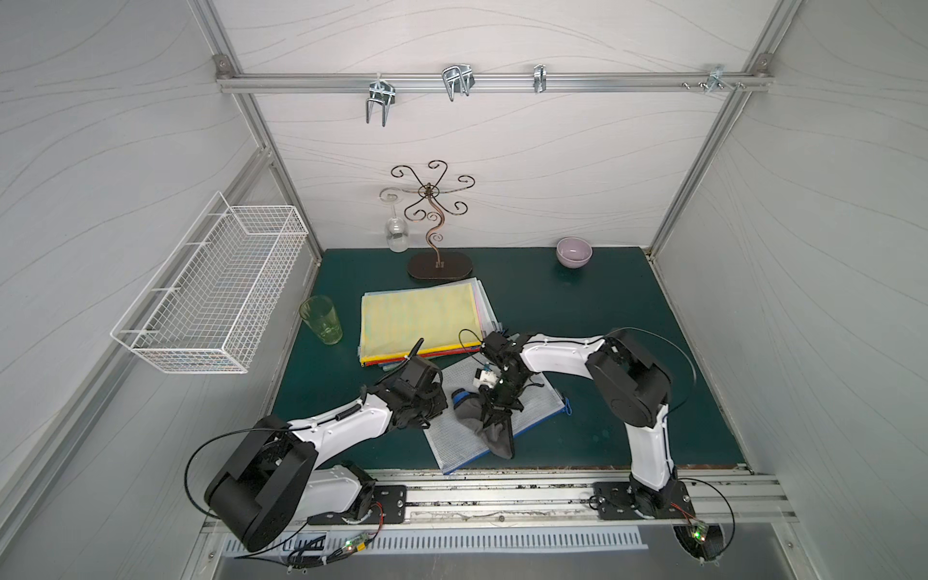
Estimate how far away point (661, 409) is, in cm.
55.8
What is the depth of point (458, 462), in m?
0.796
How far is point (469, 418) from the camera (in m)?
0.833
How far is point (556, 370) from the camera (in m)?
0.648
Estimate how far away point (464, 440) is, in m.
0.833
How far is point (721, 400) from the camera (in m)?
0.957
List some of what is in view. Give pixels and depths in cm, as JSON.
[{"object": "bronze scroll stand", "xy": [425, 267], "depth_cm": 118.0}, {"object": "purple bowl", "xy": [572, 252], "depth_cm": 120.2}, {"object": "aluminium base rail", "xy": [721, 500], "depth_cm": 68.9}]
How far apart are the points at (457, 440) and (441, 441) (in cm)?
3.9
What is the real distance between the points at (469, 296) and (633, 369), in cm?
62.2
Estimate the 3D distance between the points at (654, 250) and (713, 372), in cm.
44.7
